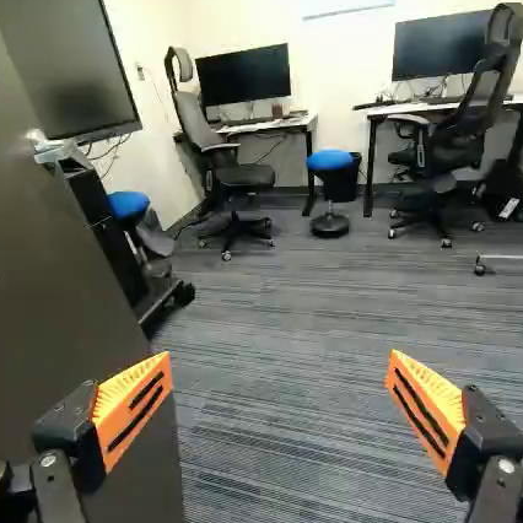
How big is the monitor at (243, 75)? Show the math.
True span ~ 75.1 cm
Edge pixels: (200, 82), (288, 69)
Apparent span = sqrt((288 - 200)**2 + (82 - 69)**2) = 89 px
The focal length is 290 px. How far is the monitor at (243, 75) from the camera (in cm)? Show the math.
Distance from the camera = focal length * true span / apparent span = 290 * 75.1 / 89 = 244.7 cm
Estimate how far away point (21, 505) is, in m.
0.101
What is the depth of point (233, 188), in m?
1.953
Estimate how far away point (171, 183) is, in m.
2.659
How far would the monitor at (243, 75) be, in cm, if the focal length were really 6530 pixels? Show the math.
Distance from the camera = focal length * true span / apparent span = 6530 * 75.1 / 89 = 5510.1 cm
